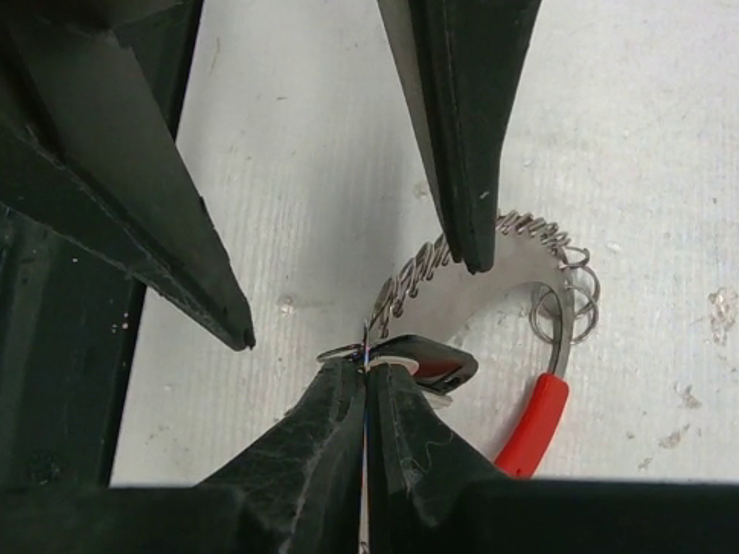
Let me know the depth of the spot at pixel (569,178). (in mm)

About 265 millimetres from the camera.

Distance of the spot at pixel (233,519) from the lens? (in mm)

It's roughly 40 millimetres from the lens.

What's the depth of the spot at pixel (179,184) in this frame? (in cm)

Around 14.9 centimetres.

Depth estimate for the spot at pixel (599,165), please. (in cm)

The spot at pixel (599,165) sits about 26.5 centimetres away.

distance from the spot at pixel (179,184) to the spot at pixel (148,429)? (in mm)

Close to 144 millimetres.

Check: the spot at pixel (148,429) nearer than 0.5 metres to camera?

yes

